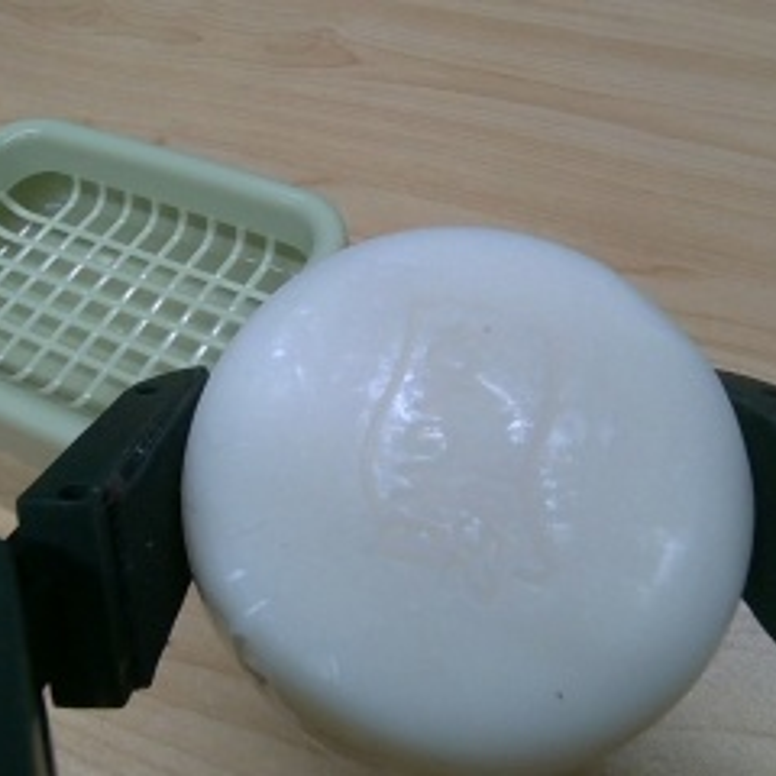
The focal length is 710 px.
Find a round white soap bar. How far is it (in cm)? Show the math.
Position in the image: (470, 493)
Edge pixels: (185, 501), (751, 501)
Size in pixels = 751 - 185 = 566 px
True size: about 6.0 cm
Depth = focal length * true size / size in pixels = 710 * 6.0 / 566 = 7.5 cm
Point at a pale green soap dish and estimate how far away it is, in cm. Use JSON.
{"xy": [69, 273], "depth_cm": 19.3}
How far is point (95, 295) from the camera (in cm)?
18.8
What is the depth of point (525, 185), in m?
0.219
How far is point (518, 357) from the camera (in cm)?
7.5
